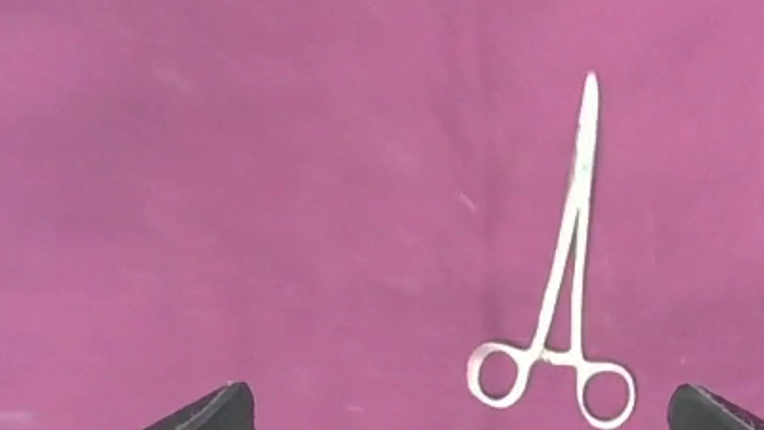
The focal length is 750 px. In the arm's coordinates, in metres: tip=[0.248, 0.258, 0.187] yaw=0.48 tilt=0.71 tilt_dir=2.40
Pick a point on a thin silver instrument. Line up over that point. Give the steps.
Thin silver instrument: at (577, 207)
Where the gripper would land: (581, 272)
Error right in the picture ≈ -0.002 m
Error up in the picture ≈ 0.026 m
Picture right, in the arm's axes = (cos(yaw), sin(yaw)) = (cos(0.48), sin(0.48)) = (0.887, 0.462)
Picture up, in the arm's axes = (-sin(yaw), cos(yaw)) = (-0.462, 0.887)
Move = error right · picture right + error up · picture up = -0.002 · (0.887, 0.462) + 0.026 · (-0.462, 0.887) = (-0.014, 0.022) m
Goal = tip + move = (0.248, 0.258) + (-0.014, 0.022) = (0.234, 0.280) m
Length of the move = √((-0.014)² + 0.022²) = 0.026 m
Already lined up (within 0.02 m)? 0.026 ≥ 0.02, so no
